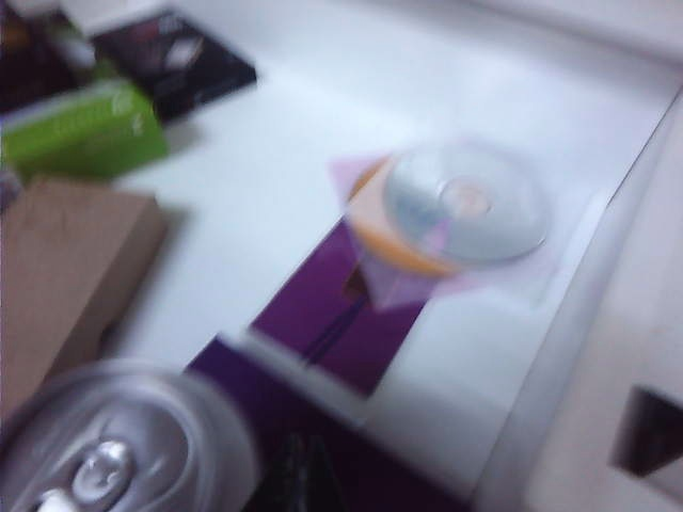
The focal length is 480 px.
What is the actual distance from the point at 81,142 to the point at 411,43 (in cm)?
22.3

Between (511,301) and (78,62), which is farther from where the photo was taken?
(78,62)

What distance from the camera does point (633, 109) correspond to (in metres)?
0.264

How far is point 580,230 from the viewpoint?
0.335 meters

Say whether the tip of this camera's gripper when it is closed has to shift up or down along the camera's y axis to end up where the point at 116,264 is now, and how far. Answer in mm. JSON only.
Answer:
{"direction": "up", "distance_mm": 32}

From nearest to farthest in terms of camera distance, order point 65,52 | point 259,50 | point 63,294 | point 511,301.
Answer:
point 63,294, point 511,301, point 65,52, point 259,50

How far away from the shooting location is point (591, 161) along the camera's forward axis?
11.71 inches

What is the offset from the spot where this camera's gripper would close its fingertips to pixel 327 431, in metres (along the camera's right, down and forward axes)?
(-0.001, 0.050, 0.144)

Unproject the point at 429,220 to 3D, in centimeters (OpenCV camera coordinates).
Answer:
(5.8, -2.4, 34.3)

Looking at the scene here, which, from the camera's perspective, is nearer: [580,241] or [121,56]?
[580,241]

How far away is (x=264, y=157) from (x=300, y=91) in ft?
0.218

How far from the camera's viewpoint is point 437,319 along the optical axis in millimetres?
293

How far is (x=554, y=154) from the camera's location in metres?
0.308

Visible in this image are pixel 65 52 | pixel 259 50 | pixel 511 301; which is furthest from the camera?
pixel 259 50

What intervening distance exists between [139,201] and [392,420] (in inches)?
7.78

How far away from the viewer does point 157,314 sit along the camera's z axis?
0.288 meters

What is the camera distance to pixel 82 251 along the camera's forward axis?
0.273m

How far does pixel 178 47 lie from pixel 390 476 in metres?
0.383

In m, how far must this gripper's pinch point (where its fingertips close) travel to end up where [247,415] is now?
0.159

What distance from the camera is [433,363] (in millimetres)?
274

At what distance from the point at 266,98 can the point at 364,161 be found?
0.356ft

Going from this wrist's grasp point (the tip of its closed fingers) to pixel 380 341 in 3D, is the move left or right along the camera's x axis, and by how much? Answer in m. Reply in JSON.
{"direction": "right", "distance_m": 0.028}

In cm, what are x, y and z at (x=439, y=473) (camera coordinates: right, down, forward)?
(4.4, 10.4, 23.2)

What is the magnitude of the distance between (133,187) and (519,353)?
0.283 meters

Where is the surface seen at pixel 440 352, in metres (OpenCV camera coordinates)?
(0.053, 0.056, 0.279)

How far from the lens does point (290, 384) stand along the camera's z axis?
258 millimetres

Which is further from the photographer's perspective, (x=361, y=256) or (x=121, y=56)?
(x=121, y=56)
